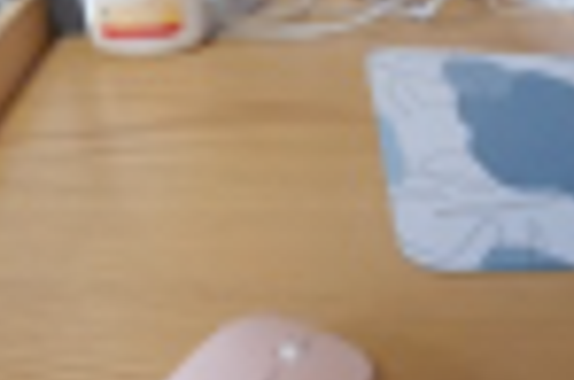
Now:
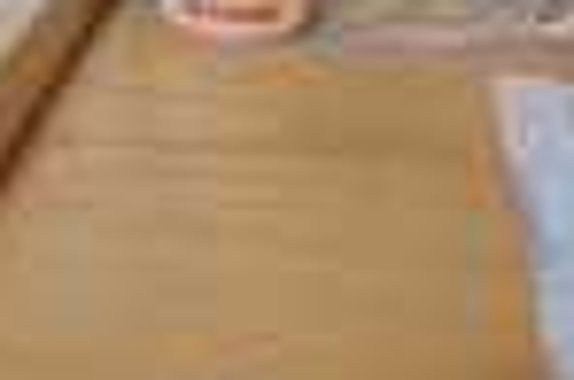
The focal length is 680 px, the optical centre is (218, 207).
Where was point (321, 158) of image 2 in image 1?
[214, 128]
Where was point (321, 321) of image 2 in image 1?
[207, 235]
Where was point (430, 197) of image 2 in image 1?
[303, 143]
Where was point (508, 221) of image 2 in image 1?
[370, 152]
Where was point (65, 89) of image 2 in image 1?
[15, 107]
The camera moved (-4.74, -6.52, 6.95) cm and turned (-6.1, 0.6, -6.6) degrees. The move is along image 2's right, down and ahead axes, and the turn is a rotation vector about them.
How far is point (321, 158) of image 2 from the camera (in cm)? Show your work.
In image 1: (214, 128)
Lens distortion: small
With the camera's turn undone = (214, 128) rotated by (6.1, -0.6, 6.6) degrees = (220, 53)
Shift in y = 53 − 158 = -105 px
Pixels from centre = 53 − 207 = -154 px
Depth = (focal length × move down − pixels from centre × move ahead) / shift = (680 × (-6.52) − (-154) × 6.95) / (-105) = (-4433.6 − (-1070.3)) / (-105) = -3363.3 / (-105) = 32.0 cm
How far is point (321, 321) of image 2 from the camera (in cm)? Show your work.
In image 1: (207, 235)
Lens distortion: small
With the camera's turn undone = (207, 235) rotated by (6.1, -0.6, 6.6) degrees = (201, 161)
Shift in y = 161 − 321 = -160 px
Pixels from centre = 161 − 207 = -46 px
Depth = (focal length × move down − pixels from centre × move ahead) / shift = (680 × (-6.52) − (-46) × 6.95) / (-160) = (-4433.6 − (-319.7)) / (-160) = -4113.9 / (-160) = 25.7 cm
